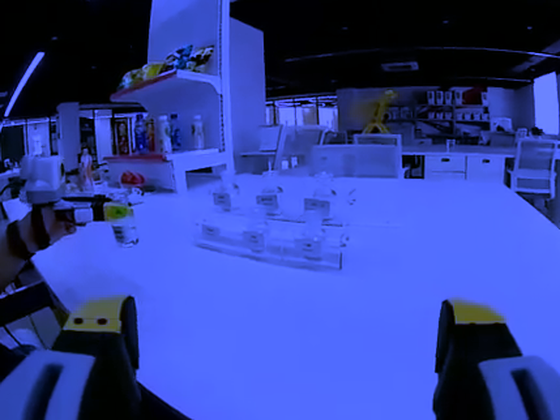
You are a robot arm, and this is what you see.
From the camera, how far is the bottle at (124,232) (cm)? 41.3 centimetres.
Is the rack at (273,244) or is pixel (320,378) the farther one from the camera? The rack at (273,244).
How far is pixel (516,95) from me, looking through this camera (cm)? 408.7 centimetres.
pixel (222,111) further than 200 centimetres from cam No.
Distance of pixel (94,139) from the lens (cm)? 598.2 centimetres.
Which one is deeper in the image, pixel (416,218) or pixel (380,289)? Pixel (416,218).
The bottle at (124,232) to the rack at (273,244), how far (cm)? 27.4 centimetres.
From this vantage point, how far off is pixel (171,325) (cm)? 33.9 centimetres.
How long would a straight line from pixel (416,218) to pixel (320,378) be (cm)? 55.8 centimetres.
